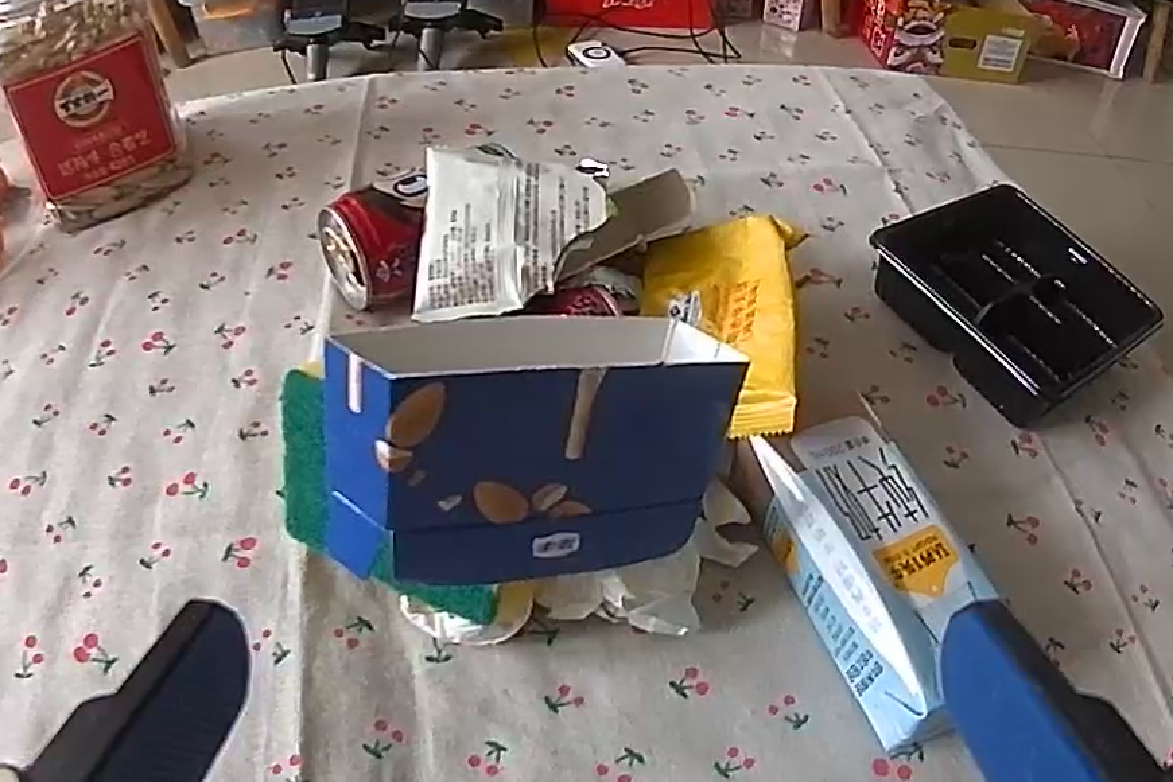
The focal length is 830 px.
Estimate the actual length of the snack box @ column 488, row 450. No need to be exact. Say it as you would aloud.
Eleven centimetres
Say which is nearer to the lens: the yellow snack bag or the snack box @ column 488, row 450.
The snack box
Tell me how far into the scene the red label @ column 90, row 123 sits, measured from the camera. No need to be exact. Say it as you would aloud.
Thirty-six centimetres
